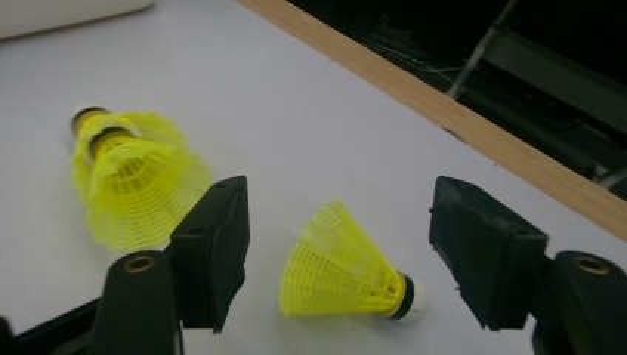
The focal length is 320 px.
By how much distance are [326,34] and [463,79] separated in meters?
1.319

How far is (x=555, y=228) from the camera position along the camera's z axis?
0.267 meters

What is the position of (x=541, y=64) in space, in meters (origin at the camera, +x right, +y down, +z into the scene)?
(0.957, -0.472, 1.332)

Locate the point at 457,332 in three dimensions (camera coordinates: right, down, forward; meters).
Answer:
(0.088, 0.094, 0.195)

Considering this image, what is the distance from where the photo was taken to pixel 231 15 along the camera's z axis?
0.367 meters

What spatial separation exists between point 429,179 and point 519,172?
13.2 cm

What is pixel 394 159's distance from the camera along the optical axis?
277 millimetres

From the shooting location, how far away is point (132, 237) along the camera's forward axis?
0.591ft

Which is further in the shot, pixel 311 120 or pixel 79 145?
pixel 311 120

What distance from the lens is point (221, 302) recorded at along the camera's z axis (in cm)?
7.3

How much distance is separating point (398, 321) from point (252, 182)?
131 millimetres

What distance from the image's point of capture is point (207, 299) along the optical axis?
0.227 ft

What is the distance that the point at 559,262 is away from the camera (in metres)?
0.063

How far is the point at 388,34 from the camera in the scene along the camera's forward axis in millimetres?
1862

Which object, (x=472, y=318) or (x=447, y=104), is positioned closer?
(x=472, y=318)

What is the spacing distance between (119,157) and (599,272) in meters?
0.185

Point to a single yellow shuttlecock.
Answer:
(348, 268)
